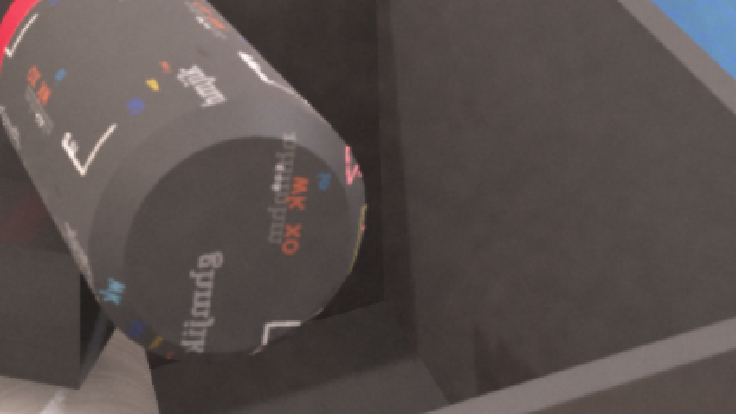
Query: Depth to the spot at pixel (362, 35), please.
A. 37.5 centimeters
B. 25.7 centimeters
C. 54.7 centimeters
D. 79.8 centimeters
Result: C
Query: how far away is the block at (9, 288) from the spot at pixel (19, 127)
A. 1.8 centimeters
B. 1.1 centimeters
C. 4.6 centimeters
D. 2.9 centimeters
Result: C
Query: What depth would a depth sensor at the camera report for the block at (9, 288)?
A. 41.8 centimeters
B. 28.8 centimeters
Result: A
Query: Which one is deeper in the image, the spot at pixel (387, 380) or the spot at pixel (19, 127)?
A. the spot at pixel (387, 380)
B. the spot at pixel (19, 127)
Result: A
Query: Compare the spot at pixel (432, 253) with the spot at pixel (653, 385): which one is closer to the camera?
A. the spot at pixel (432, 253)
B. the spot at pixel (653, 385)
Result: B
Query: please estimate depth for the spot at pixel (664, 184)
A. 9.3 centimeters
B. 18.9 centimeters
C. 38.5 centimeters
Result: C
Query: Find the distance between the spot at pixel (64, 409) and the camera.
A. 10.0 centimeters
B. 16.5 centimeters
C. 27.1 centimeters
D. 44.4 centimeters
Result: D
